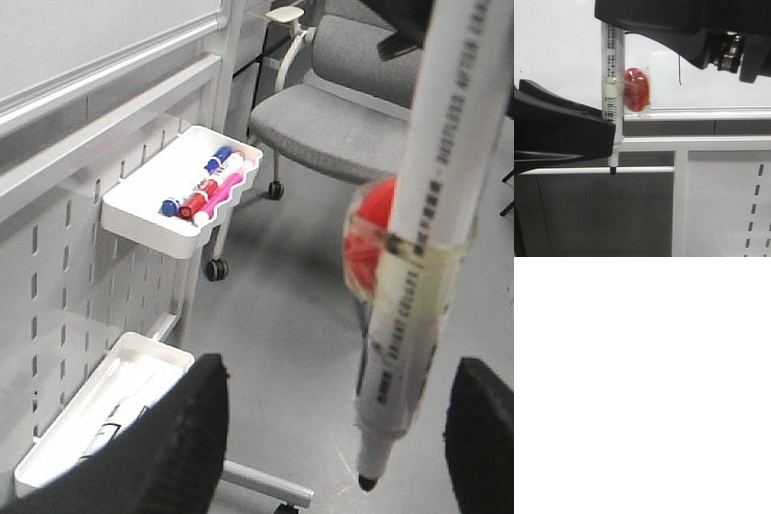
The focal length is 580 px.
the marker seen at (432, 223) left-right relation to gripper: Right.
